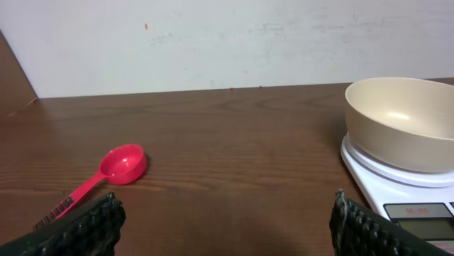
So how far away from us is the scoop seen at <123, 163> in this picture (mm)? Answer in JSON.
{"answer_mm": 356}

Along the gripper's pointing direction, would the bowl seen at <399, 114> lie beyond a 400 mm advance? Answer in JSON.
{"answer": false}

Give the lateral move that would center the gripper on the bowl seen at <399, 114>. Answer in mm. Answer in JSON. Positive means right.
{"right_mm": 266}

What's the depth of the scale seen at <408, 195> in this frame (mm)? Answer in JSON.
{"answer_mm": 264}

